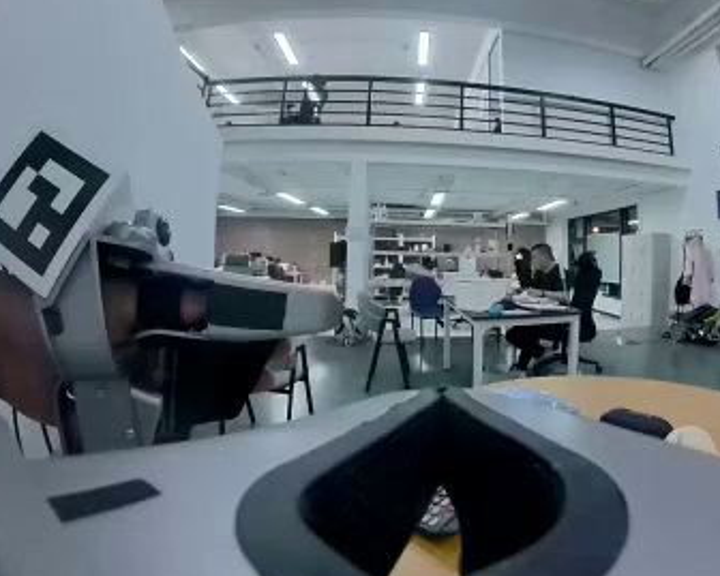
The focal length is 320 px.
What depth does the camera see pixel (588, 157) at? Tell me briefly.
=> Its depth is about 3.26 meters.
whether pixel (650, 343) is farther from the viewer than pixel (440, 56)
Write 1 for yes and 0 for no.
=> 0
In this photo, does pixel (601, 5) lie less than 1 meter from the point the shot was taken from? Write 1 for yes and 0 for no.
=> 0
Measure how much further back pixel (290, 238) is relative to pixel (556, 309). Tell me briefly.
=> 3.71 meters farther.
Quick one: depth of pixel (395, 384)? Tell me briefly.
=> 2.90 meters or so.
